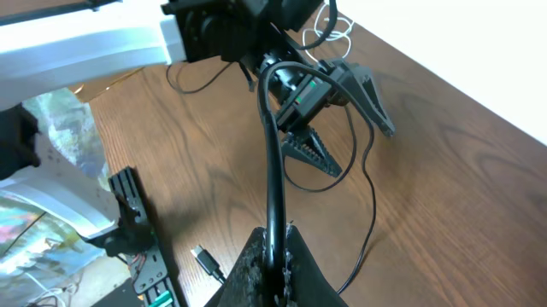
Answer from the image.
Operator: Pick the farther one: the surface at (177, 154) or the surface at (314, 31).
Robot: surface at (314, 31)
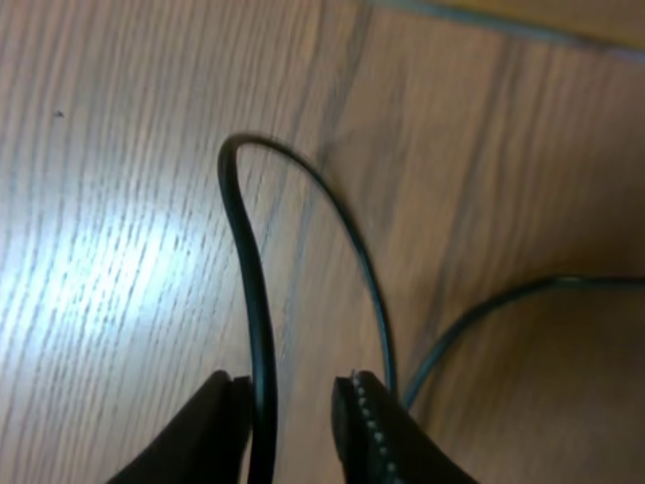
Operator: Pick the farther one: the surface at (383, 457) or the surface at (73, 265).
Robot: surface at (73, 265)
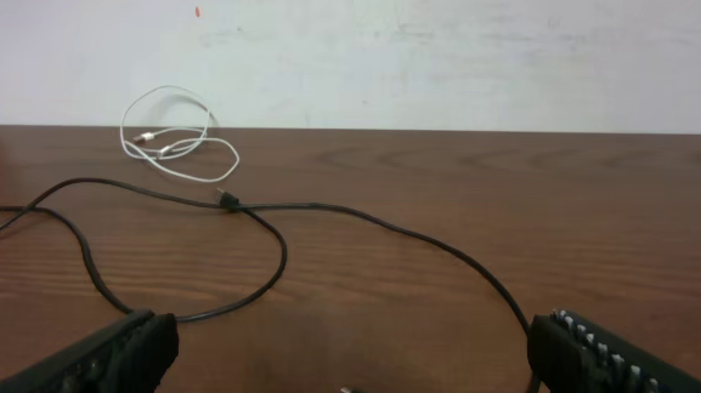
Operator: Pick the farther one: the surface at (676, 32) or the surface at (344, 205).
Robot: surface at (676, 32)
